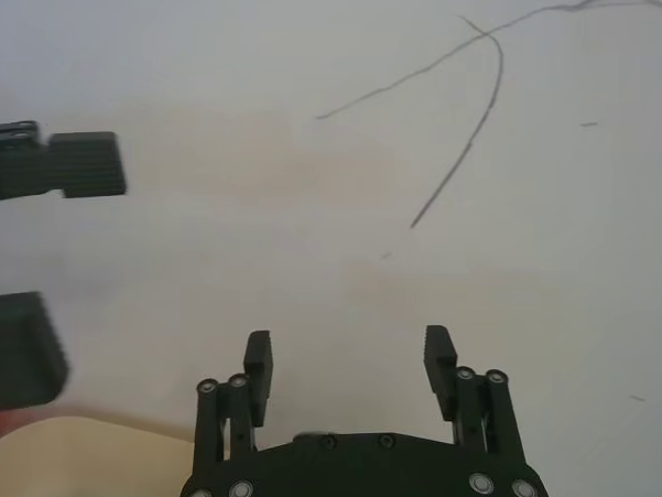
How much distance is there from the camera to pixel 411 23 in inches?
7.62

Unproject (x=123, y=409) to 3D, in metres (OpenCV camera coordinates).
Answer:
(-0.164, 0.127, 0.339)

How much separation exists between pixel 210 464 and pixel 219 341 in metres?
0.182

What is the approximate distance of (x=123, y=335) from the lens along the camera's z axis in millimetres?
305

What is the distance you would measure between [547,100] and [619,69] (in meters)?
0.031

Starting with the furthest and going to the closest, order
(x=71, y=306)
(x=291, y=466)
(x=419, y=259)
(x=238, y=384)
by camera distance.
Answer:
1. (x=71, y=306)
2. (x=419, y=259)
3. (x=238, y=384)
4. (x=291, y=466)

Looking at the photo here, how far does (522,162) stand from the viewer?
21.9cm

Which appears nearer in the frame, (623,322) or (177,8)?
(177,8)

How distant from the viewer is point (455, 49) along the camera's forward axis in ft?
0.644

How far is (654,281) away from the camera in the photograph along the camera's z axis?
24.2cm

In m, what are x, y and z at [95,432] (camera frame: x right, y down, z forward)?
(-0.175, 0.136, 0.317)

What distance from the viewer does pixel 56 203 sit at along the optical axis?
25.6 cm

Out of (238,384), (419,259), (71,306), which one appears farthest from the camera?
(71,306)

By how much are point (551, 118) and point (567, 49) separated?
3.1 cm

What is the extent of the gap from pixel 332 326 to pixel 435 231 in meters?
0.092

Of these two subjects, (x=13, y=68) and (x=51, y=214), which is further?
(x=51, y=214)

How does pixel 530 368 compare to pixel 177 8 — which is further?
pixel 530 368

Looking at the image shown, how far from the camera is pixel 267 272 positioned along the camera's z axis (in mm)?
267

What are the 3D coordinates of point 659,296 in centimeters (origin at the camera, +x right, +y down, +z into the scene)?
(18.8, 2.8, 24.5)

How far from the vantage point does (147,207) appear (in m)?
0.252

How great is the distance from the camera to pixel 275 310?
0.279m

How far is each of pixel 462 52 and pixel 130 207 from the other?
198 mm

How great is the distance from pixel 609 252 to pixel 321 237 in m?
0.161
